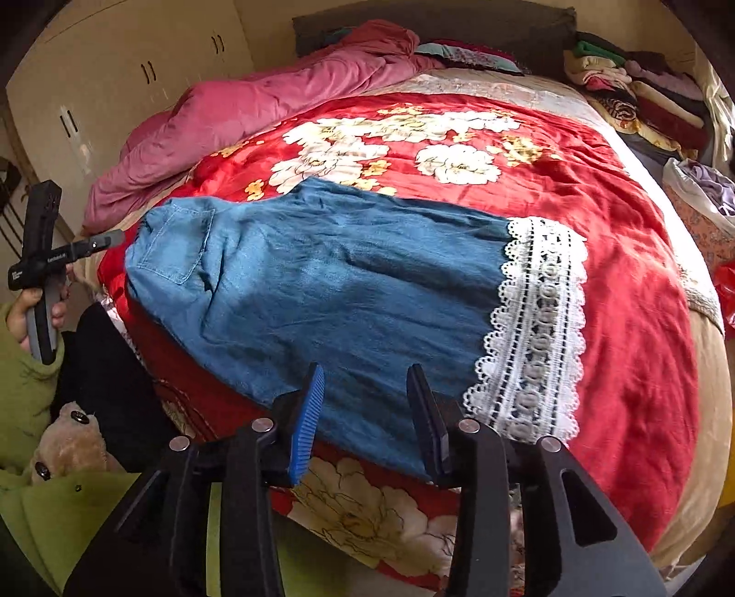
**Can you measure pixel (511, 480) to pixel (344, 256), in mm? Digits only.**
191

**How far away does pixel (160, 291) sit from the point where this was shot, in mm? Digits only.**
247

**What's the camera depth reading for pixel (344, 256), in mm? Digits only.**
221

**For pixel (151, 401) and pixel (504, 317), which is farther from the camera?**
pixel (151, 401)

